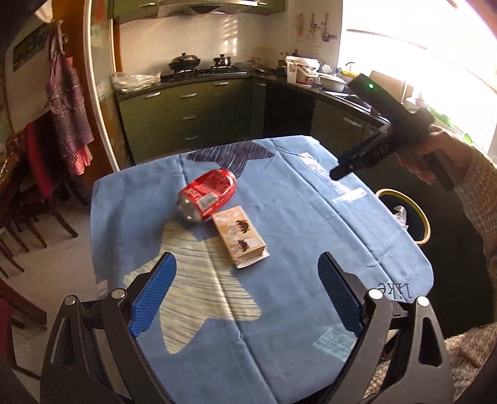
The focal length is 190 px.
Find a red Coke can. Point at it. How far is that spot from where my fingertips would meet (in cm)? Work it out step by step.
Where the fingertips would meet: at (246, 254), depth ≈ 13.1 cm
Red Coke can: at (209, 192), depth ≈ 32.5 cm
Ahead = object depth − fingertip depth = 32.5 − 13.1 = 19.4 cm
Right of the fingertips ≈ -6.3 cm
Down from the fingertips ≈ -5.4 cm
Total distance = √(ahead² + right² + down²) = √(19.4² + (-6.3)² + (-5.4)²) = 21.1 cm
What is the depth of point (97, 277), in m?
0.26
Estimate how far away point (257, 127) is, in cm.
180.8
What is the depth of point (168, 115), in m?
1.50
